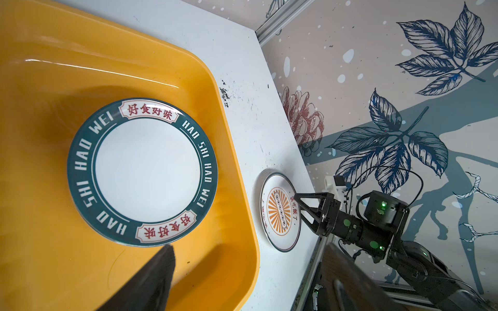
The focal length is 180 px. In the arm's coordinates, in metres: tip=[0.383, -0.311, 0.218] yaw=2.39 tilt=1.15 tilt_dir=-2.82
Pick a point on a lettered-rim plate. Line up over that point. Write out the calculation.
Lettered-rim plate: pixel (128, 231)
Spot straight below the gripper: (143, 248)
Gap right in the image ≈ -0.018 m
Gap up in the image ≈ 0.015 m
Image right, in the arm's axes = (cos(yaw), sin(yaw)) = (cos(2.39), sin(2.39)) = (-0.731, 0.683)
Image up, in the arm's axes = (-sin(yaw), cos(yaw)) = (-0.683, -0.731)
Move = gap right · image right + gap up · image up = -0.018 · (-0.731, 0.683) + 0.015 · (-0.683, -0.731) = (0.003, -0.023) m
Target = tip + move = (0.383, -0.311) + (0.003, -0.023) = (0.386, -0.334) m
Length of the move = √(0.003² + (-0.023)²) = 0.023 m
Lined up to begin with (within 0.02 m)? 0.023 ≥ 0.02, so no
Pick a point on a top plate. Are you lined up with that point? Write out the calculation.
Top plate: pixel (142, 175)
Spot straight below the gripper: (143, 248)
Gap right in the image ≈ -0.014 m
Gap up in the image ≈ 0.078 m
Image right, in the arm's axes = (cos(yaw), sin(yaw)) = (cos(2.39), sin(2.39)) = (-0.731, 0.683)
Image up, in the arm's axes = (-sin(yaw), cos(yaw)) = (-0.683, -0.731)
Move = gap right · image right + gap up · image up = -0.014 · (-0.731, 0.683) + 0.078 · (-0.683, -0.731) = (-0.043, -0.067) m
Target = tip + move = (0.383, -0.311) + (-0.043, -0.067) = (0.340, -0.378) m
Length of the move = √((-0.043)² + (-0.067)²) = 0.080 m
Lined up (within 0.02 m)? 0.080 ≥ 0.02, so no
